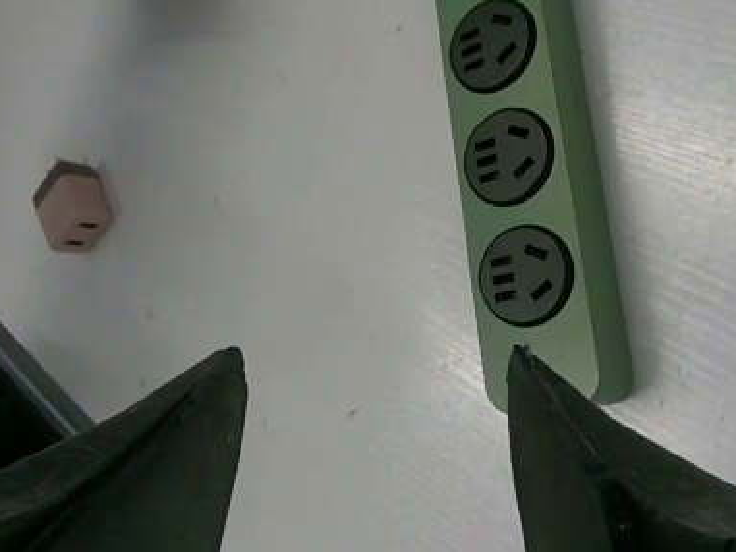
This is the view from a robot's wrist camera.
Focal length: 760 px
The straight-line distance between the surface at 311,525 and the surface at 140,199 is 22.9 cm.
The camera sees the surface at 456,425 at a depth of 31.5 cm.
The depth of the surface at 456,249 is 32.2 cm.
